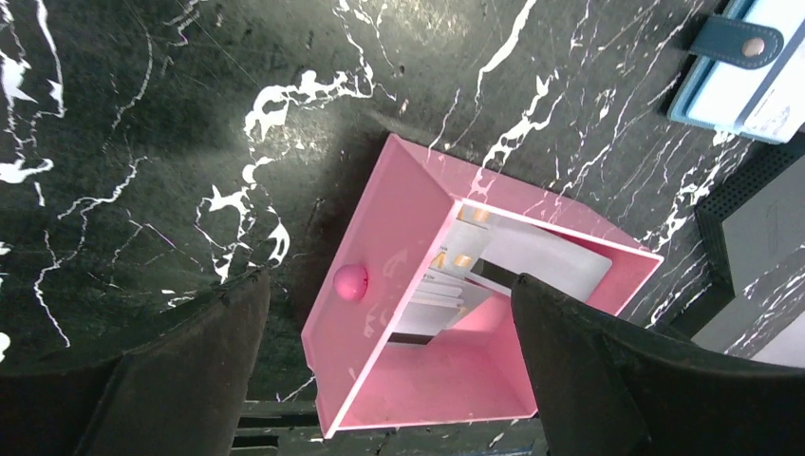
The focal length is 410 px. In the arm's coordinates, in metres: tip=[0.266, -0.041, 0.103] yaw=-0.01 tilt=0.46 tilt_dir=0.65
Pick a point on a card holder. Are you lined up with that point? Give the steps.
Card holder: pixel (739, 99)
Where the gripper would land: (329, 176)
Gap right in the picture: about 0.291 m
Gap up in the picture: about 0.015 m
Picture right, in the arm's axes = (cos(yaw), sin(yaw)) = (cos(-0.01), sin(-0.01)) = (1.000, -0.010)
Picture up, in the arm's axes = (-sin(yaw), cos(yaw)) = (0.010, 1.000)
Move = gap right * picture right + gap up * picture up = 0.291 * (1.000, -0.010) + 0.015 * (0.010, 1.000) = (0.291, 0.012) m
Goal = tip + move = (0.266, -0.041) + (0.291, 0.012) = (0.557, -0.029) m
Length of the move = sqrt(0.291^2 + 0.012^2) = 0.291 m
Lined up (within 0.02 m)? 0.291 >= 0.02, so no
